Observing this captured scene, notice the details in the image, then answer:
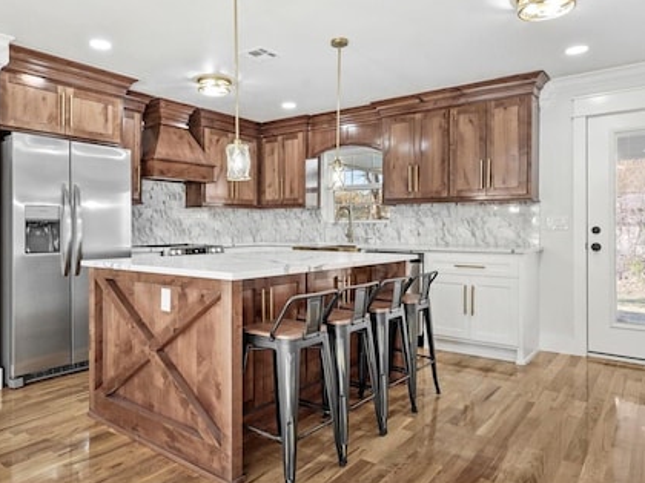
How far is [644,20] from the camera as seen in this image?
335 centimetres

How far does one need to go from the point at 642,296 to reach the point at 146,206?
16.0 feet

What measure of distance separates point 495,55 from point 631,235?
196cm

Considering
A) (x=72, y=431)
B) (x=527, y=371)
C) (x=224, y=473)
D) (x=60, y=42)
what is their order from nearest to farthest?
(x=224, y=473), (x=72, y=431), (x=60, y=42), (x=527, y=371)

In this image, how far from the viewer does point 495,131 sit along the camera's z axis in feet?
15.5

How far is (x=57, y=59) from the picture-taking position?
12.3ft

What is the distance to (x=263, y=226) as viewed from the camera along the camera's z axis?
22.8 feet

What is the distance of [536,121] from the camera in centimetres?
471

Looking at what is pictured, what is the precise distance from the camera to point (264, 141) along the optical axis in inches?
255

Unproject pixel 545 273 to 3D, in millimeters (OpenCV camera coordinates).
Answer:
(2082, 291, 4846)

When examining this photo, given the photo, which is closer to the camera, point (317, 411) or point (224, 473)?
point (224, 473)

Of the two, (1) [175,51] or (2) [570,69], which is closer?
(1) [175,51]

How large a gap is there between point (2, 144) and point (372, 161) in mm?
3788

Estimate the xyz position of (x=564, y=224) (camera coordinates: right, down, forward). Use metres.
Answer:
(2.21, -0.17, 4.74)

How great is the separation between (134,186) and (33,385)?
6.92ft

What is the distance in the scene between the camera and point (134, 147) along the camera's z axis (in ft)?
16.1

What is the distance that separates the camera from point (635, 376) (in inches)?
162

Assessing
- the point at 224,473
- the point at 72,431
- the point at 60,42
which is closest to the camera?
the point at 224,473

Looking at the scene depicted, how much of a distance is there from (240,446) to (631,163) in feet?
13.3

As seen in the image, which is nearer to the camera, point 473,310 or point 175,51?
point 175,51

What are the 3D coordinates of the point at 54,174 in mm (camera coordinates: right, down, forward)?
(-2077, -524, 3662)

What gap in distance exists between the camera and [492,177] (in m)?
4.74

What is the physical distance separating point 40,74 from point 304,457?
11.3 feet
